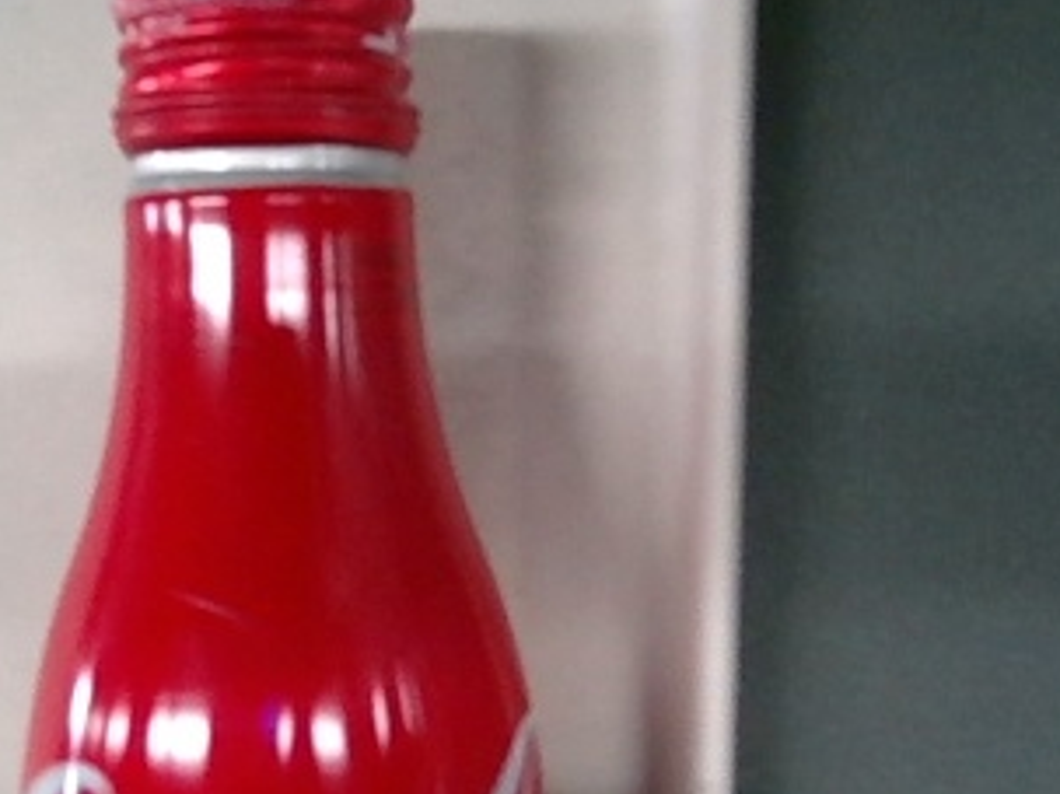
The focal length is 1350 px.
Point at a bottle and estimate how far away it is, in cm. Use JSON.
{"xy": [285, 792], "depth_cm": 11.9}
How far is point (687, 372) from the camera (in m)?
0.164
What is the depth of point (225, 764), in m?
0.119
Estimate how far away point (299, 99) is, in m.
0.124
